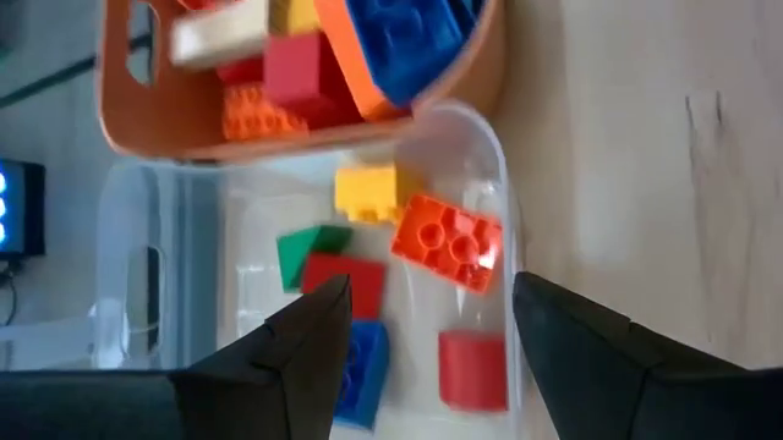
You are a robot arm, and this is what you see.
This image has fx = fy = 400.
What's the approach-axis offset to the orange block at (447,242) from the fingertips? about 61 mm
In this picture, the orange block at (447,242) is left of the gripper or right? right
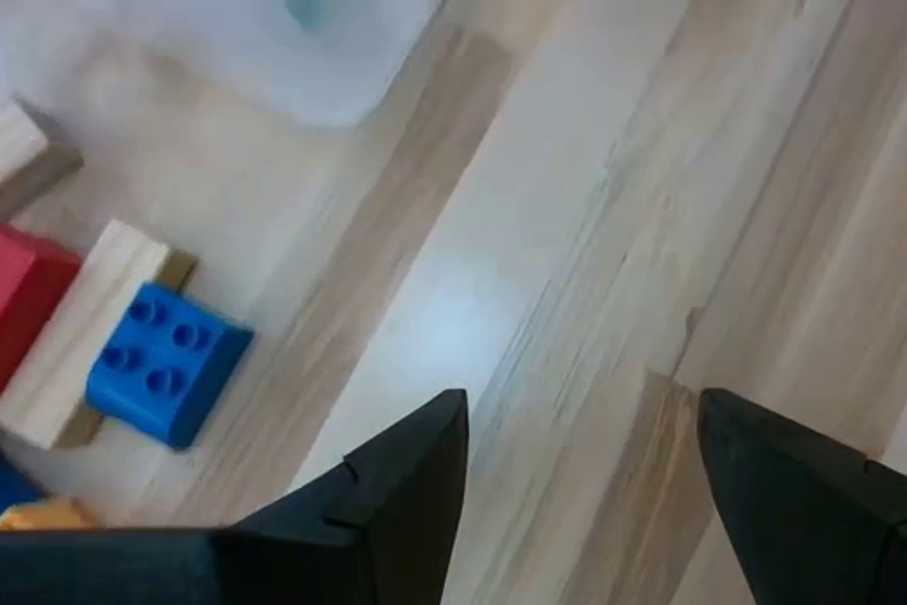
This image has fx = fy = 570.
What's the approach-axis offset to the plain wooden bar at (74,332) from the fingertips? about 74 mm
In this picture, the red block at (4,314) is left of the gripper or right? left
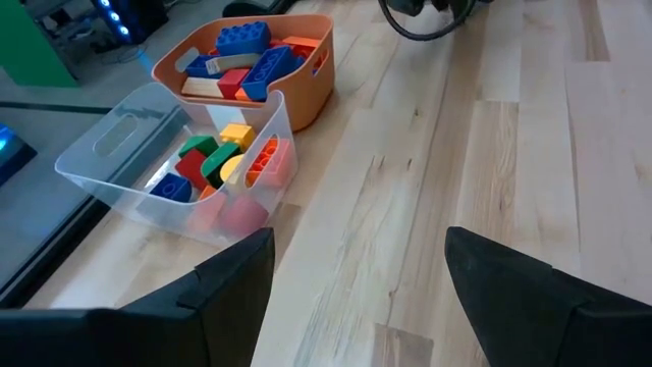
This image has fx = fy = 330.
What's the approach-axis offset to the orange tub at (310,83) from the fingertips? about 277 mm
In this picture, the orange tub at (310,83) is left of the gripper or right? left
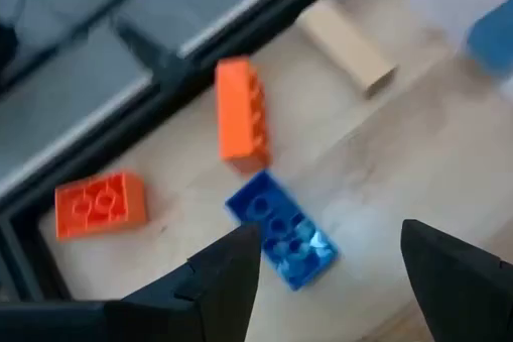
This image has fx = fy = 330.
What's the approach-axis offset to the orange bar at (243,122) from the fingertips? about 98 mm
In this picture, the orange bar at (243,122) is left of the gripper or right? left
